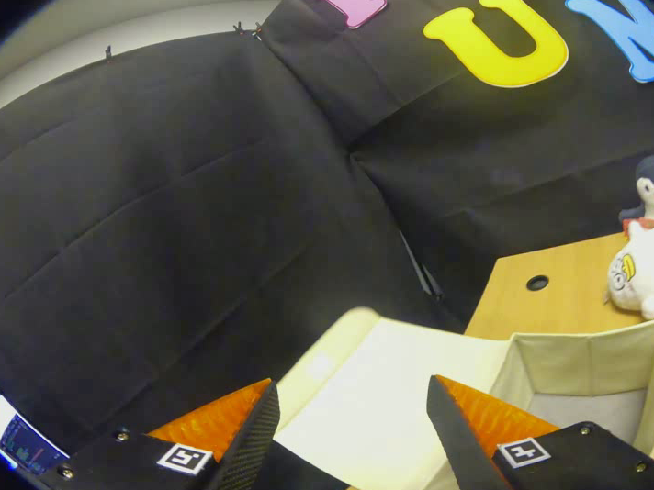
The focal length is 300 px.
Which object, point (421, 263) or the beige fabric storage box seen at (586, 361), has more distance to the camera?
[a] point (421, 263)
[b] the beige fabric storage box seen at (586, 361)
[a] point (421, 263)
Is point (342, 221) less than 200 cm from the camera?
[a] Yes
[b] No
[a] Yes
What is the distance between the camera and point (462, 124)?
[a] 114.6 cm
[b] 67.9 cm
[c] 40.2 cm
[b] 67.9 cm
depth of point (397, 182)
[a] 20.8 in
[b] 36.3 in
[b] 36.3 in
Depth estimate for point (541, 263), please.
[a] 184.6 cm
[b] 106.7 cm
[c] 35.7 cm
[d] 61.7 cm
[d] 61.7 cm
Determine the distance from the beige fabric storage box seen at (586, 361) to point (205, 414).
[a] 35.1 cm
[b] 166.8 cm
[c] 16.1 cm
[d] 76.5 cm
[a] 35.1 cm
